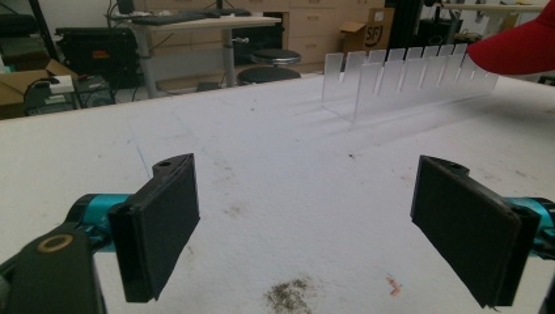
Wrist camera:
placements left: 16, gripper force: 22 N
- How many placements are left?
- 16 placements
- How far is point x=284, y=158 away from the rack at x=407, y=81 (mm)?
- Just about 203 millimetres.
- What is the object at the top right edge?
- It is something red with a curved edge, possibly a cap, only partly in view.
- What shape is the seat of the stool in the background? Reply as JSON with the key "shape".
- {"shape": "round"}
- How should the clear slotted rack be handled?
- Grip one of its upright panels gently and lift it straight up, since thin clear plastic could crack.
